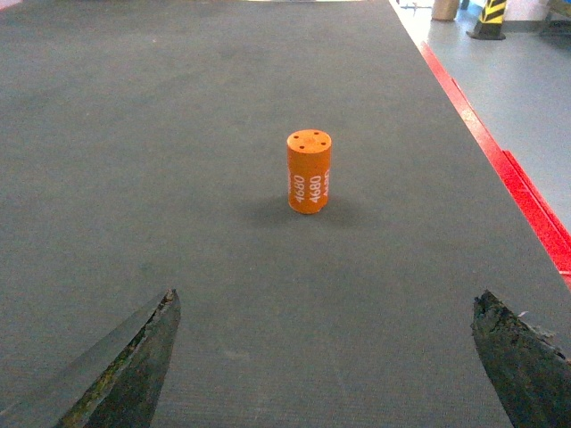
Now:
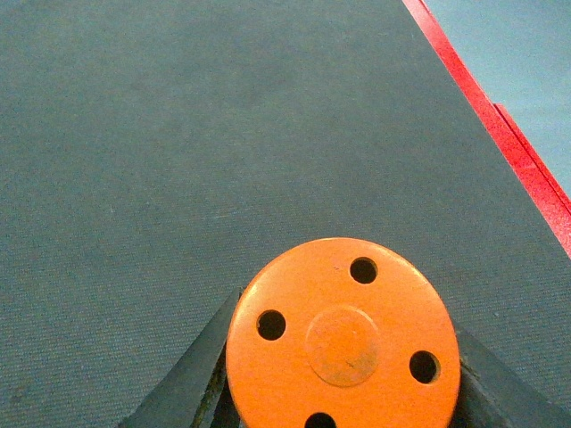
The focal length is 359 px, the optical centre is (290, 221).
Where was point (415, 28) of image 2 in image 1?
[445, 99]
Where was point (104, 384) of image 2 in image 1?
[196, 266]
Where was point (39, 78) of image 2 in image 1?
[176, 113]
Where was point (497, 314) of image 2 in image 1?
[470, 267]
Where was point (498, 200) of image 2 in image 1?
[487, 203]
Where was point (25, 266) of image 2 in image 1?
[157, 204]
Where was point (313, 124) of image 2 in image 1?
[355, 149]
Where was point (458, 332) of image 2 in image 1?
on the gripper
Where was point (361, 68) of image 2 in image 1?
[397, 120]
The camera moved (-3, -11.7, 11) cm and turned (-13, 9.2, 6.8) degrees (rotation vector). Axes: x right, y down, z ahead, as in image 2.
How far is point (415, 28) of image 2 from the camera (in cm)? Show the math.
Same point in image 1: (445, 99)
Lens distortion: small
Without the rotation = (445, 99) rotated by (13, -9.2, -6.8) degrees = (373, -7)
Parallax in x = 373 - 415 = -42 px
Pixels from centre = 373 - 290 = 83 px
Depth = (focal length * move right - pixels from centre * move ahead) / parallax = (359 * (-3) - 83 * 11) / (-42) = (-1077 - 913) / (-42) = -1990 / (-42) = 47.4 cm
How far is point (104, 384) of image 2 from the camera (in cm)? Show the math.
Same point in image 1: (196, 266)
Lens distortion: small
Without the rotation = (196, 266) rotated by (13, -9.2, -6.8) degrees = (133, 199)
Parallax in y = 199 - 384 = -185 px
Pixels from centre = 199 - 221 = -22 px
Depth = (focal length * move down - pixels from centre * move ahead) / parallax = (359 * (-11.7) - (-22) * 11) / (-185) = (-4200.3 - (-242)) / (-185) = -3958.3 / (-185) = 21.4 cm
